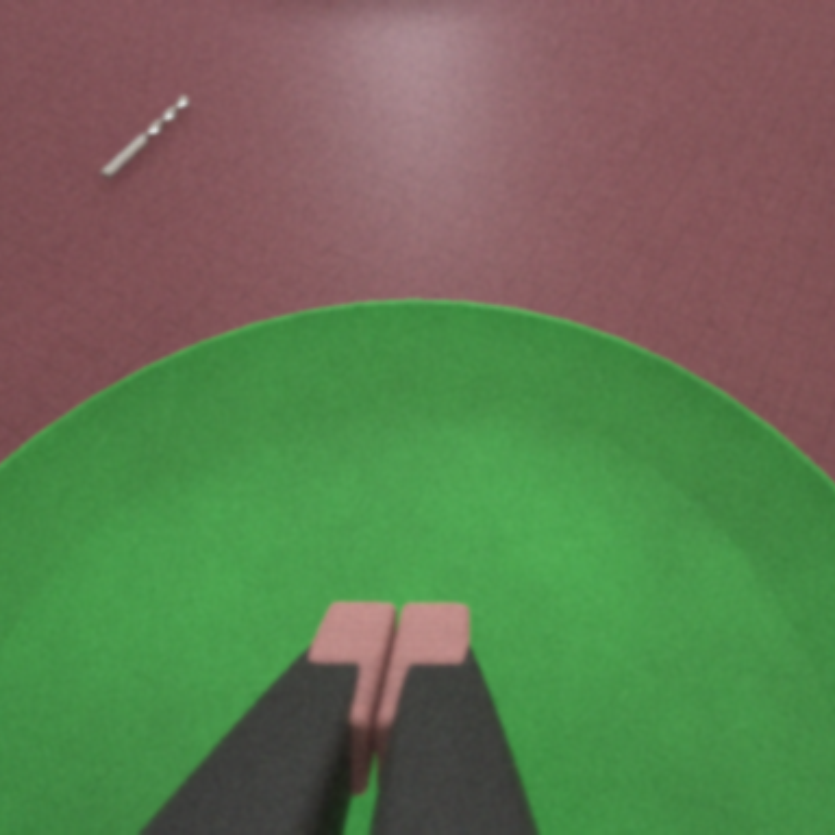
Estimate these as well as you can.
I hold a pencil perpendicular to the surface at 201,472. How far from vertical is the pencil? 0°
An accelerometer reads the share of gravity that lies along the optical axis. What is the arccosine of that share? 34°
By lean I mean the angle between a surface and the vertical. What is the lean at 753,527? 63°
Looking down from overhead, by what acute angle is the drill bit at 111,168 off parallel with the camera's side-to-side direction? 69°
